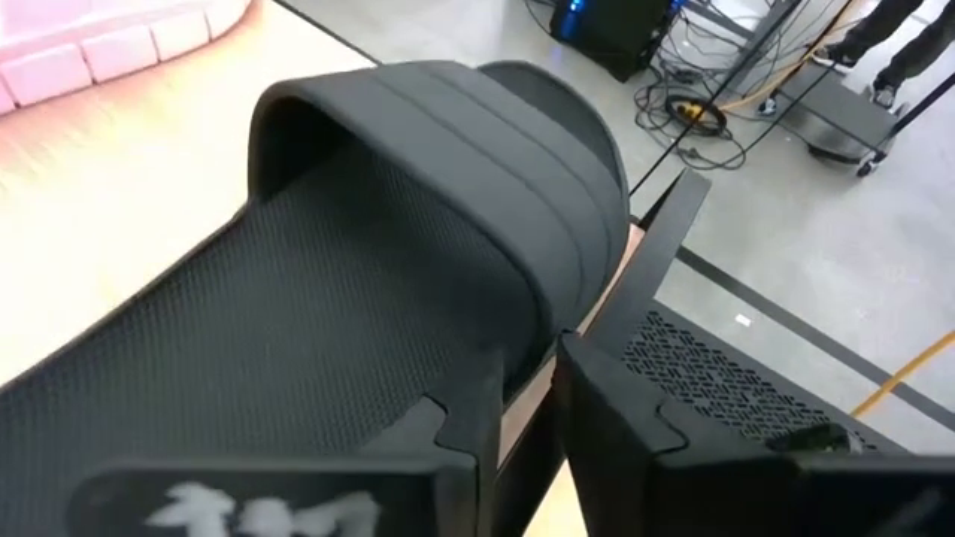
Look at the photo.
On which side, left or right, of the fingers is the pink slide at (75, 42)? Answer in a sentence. To center on the pink slide at (75, 42), the arm must translate left.
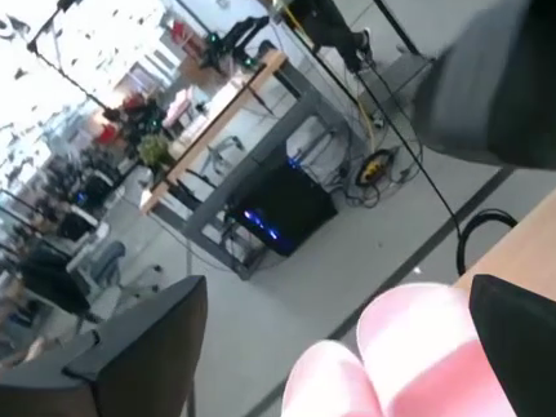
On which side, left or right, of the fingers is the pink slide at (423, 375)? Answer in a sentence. To center on the pink slide at (423, 375), the arm must translate right.
